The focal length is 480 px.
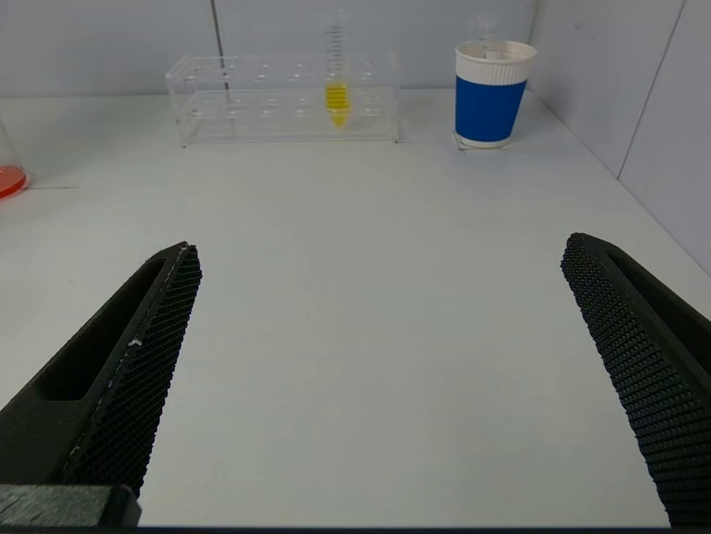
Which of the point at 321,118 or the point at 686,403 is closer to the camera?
the point at 686,403

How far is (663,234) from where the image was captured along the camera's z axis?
38.2 centimetres

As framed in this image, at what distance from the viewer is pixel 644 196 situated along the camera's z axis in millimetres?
413

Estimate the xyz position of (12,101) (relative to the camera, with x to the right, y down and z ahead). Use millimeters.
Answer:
(-469, -226, 645)

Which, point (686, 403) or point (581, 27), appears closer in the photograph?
point (686, 403)

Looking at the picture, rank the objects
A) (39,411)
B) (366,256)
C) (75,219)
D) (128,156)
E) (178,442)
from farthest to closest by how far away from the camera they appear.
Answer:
(128,156), (75,219), (366,256), (178,442), (39,411)

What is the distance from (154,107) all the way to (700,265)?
605mm

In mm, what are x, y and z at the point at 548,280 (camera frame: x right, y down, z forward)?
(133, 10, 337)

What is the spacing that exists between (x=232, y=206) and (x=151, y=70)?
0.350m

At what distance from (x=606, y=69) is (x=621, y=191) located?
0.126m

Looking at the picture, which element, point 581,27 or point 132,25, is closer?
point 581,27

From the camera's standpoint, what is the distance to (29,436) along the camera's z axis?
68mm

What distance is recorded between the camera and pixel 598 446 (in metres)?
0.236

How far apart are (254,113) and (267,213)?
184 millimetres

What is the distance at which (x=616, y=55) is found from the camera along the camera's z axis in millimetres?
453

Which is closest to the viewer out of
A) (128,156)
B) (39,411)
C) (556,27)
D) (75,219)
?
(39,411)

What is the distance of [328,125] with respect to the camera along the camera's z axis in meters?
0.529

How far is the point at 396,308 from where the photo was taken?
31.5cm

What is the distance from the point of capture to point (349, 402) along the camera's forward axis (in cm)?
25.6

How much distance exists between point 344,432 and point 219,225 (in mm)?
218

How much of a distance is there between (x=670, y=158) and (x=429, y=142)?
0.736ft

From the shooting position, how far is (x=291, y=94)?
547mm

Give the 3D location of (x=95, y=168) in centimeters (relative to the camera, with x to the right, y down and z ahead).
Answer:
(-26.2, -9.9, 47.9)
